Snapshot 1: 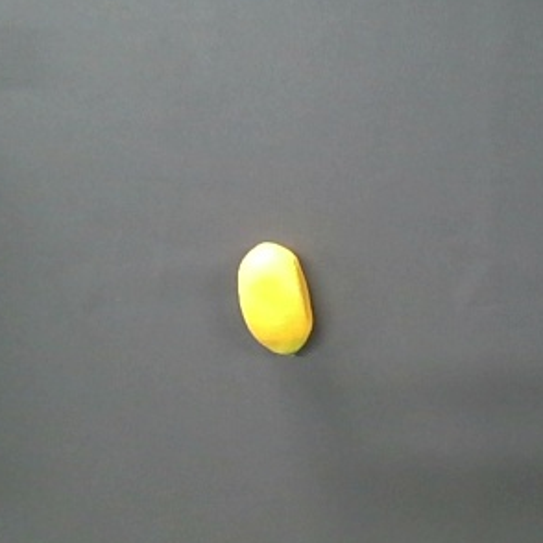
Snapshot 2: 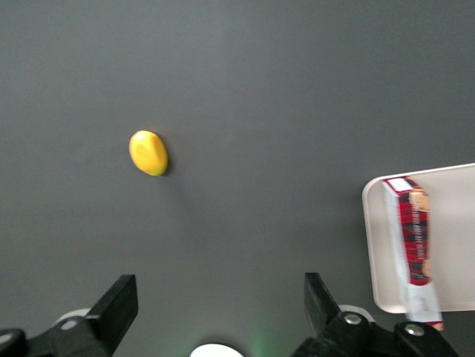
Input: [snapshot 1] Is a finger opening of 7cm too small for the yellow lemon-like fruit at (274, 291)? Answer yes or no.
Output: No
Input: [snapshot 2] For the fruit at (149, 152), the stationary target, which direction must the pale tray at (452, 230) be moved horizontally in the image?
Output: left
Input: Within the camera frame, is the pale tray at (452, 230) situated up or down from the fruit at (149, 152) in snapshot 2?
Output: down
